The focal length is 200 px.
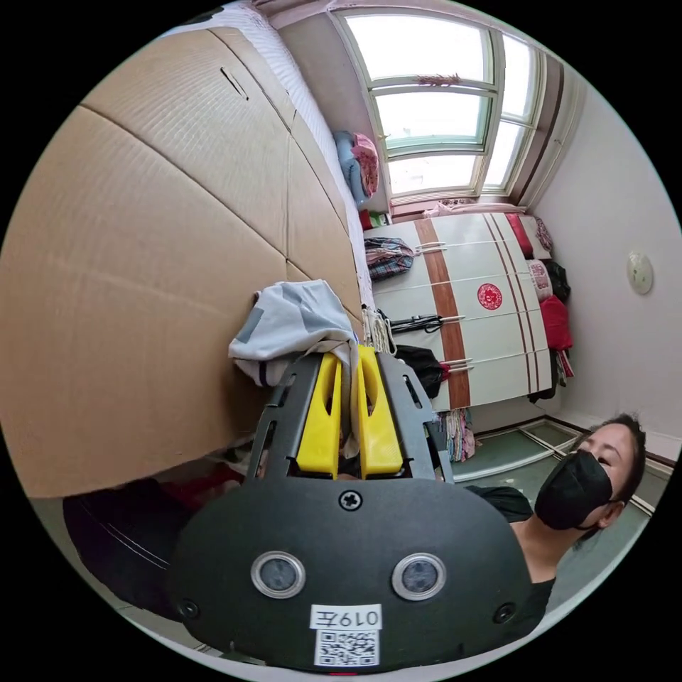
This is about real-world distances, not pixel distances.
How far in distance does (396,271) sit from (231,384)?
282.5 centimetres

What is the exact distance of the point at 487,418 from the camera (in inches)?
110.29

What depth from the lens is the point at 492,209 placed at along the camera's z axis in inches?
96.28

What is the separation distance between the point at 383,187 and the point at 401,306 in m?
1.886

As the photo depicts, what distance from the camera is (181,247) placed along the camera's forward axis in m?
0.156

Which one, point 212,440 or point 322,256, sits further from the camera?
point 322,256

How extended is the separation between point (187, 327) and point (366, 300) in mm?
1558

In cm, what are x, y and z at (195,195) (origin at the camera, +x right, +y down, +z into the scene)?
(-18.6, -18.6, 16.3)

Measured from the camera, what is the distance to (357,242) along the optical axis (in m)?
1.739

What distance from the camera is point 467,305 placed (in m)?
2.501

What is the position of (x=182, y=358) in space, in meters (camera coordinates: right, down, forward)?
(-0.159, 0.013, 0.157)

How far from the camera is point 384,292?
2.858 meters

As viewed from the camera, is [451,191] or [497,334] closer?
[497,334]

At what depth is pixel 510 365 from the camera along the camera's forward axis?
88.46 inches

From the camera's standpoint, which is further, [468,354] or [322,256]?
[468,354]

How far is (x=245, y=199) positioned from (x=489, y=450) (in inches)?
153.51

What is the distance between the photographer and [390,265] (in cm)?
267.2

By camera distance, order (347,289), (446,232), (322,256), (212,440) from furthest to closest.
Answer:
(446,232)
(347,289)
(322,256)
(212,440)

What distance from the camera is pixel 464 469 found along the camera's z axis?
2.270 metres

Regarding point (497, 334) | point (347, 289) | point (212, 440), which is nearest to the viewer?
point (212, 440)

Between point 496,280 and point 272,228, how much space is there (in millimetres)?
3229

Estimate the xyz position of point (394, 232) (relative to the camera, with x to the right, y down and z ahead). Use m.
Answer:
(0.809, -1.841, 2.907)

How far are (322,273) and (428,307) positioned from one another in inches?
95.91
